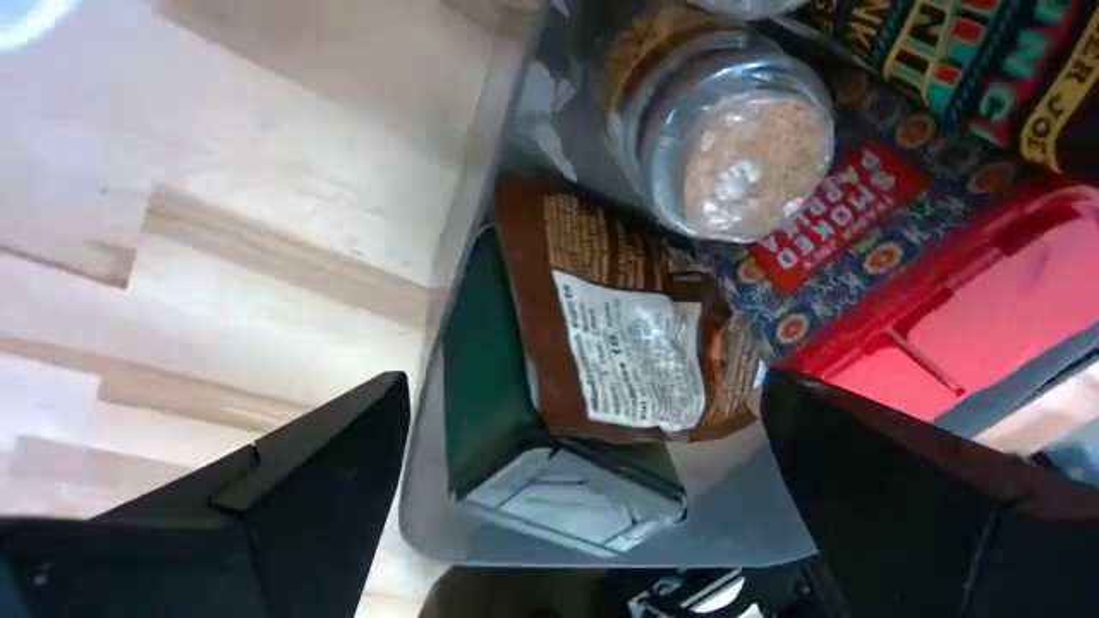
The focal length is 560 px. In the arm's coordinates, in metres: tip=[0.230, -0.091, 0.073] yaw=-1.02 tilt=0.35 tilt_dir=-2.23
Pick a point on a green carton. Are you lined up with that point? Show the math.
Green carton: pixel (550, 431)
Where the gripper would land: (565, 269)
Gap right in the picture: about -0.009 m
Gap up in the picture: about -0.013 m
Picture right, in the arm's axes = (cos(yaw), sin(yaw)) = (cos(-1.02), sin(-1.02)) = (0.523, -0.852)
Picture up, in the arm's axes = (-sin(yaw), cos(yaw)) = (0.852, 0.523)
Move = gap right * picture right + gap up * picture up = -0.009 * (0.523, -0.852) + (-0.013) * (0.852, 0.523) = (-0.016, 0.001) m
New position = tip + move = (0.230, -0.091) + (-0.016, 0.001) = (0.214, -0.090) m
Distance to move = sqrt((-0.016)^2 + 0.001^2) = 0.016 m
Lined up (within 0.02 m)? 0.016 < 0.02, so yes
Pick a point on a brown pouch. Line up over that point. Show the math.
Brown pouch: pixel (627, 318)
Where the gripper would land: (565, 269)
Gap right in the picture: about 0.017 m
Gap up in the picture: about -0.015 m
Picture right, in the arm's axes = (cos(yaw), sin(yaw)) = (cos(-1.02), sin(-1.02)) = (0.523, -0.852)
Picture up, in the arm's axes = (-sin(yaw), cos(yaw)) = (0.852, 0.523)
Move = gap right * picture right + gap up * picture up = 0.017 * (0.523, -0.852) + (-0.015) * (0.852, 0.523) = (-0.004, -0.022) m
New position = tip + move = (0.230, -0.091) + (-0.004, -0.022) = (0.226, -0.113) m
Distance to move = sqrt((-0.004)^2 + (-0.022)^2) = 0.022 m
Lined up already (within 0.02 m)? 0.022 >= 0.02, so no
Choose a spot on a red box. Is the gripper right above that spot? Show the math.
Red box: pixel (979, 309)
Where the gripper would land: (565, 269)
Gap right in the picture: about 0.069 m
Gap up in the picture: about 0.019 m (as if seen from straight overhead; perspective puts the point's pixel below the landing spot)
Picture right, in the arm's axes = (cos(yaw), sin(yaw)) = (cos(-1.02), sin(-1.02)) = (0.523, -0.852)
Picture up, in the arm's axes = (-sin(yaw), cos(yaw)) = (0.852, 0.523)
Move = gap right * picture right + gap up * picture up = 0.069 * (0.523, -0.852) + 0.019 * (0.852, 0.523) = (0.052, -0.049) m
New position = tip + move = (0.230, -0.091) + (0.052, -0.049) = (0.282, -0.140) m
Distance to move = sqrt(0.052^2 + (-0.049)^2) = 0.071 m
Lined up (within 0.02 m)? 0.071 >= 0.02, so no
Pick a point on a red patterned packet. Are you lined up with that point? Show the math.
Red patterned packet: pixel (859, 213)
Where the gripper would land: (565, 269)
Gap right in the picture: about 0.057 m
Gap up in the picture: about 0.026 m
Picture right, in the arm's axes = (cos(yaw), sin(yaw)) = (cos(-1.02), sin(-1.02)) = (0.523, -0.852)
Picture up, in the arm's axes = (-sin(yaw), cos(yaw)) = (0.852, 0.523)
Move = gap right * picture right + gap up * picture up = 0.057 * (0.523, -0.852) + 0.026 * (0.852, 0.523) = (0.052, -0.035) m
New position = tip + move = (0.230, -0.091) + (0.052, -0.035) = (0.282, -0.126) m
Distance to move = sqrt(0.052^2 + (-0.035)^2) = 0.063 m
Lined up (within 0.02 m)? 0.063 >= 0.02, so no
